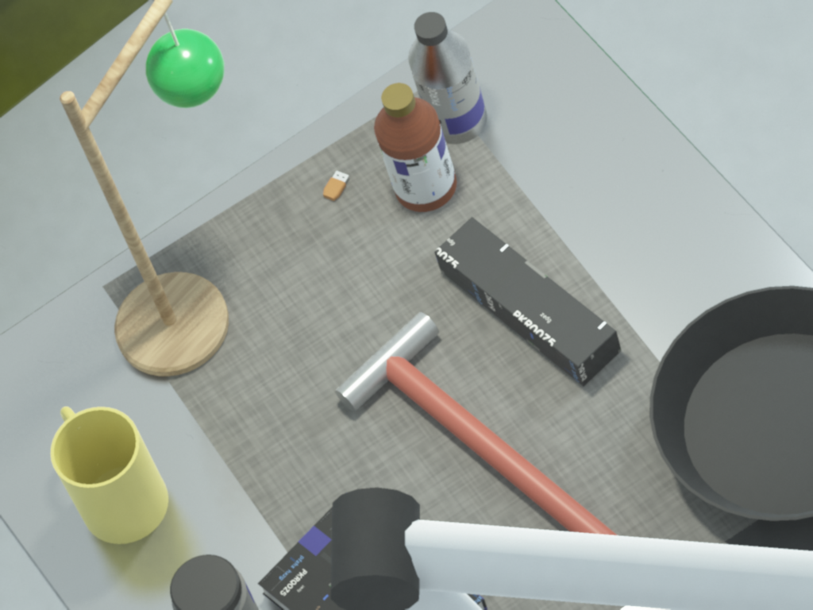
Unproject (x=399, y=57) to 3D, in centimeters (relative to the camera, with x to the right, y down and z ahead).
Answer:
(-0.8, -31.0, 442.6)

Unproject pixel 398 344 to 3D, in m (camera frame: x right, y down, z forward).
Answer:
(-0.008, 0.037, 3.281)

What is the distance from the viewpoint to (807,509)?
3.15 m

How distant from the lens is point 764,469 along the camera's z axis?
3.17m

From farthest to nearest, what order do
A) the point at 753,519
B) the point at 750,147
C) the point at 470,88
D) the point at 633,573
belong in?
1. the point at 750,147
2. the point at 470,88
3. the point at 753,519
4. the point at 633,573

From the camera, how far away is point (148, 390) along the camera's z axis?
333.6 centimetres

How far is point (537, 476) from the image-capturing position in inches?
125.46

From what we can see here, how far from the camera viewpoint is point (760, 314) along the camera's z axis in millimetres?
3231

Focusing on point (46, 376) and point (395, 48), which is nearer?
point (46, 376)

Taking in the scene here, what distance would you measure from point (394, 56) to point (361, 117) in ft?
3.23

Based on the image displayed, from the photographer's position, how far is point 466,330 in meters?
3.31

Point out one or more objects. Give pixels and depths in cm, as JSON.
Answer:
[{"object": "box", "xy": [528, 301], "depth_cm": 326.7}, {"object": "mug", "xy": [109, 474], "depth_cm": 329.2}]

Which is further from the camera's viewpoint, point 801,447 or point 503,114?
point 503,114

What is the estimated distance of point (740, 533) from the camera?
3150mm

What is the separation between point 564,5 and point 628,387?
126.0 cm

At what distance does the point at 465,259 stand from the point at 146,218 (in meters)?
1.13

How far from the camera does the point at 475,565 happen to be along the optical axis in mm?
2554

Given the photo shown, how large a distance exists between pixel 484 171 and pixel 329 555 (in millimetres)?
436
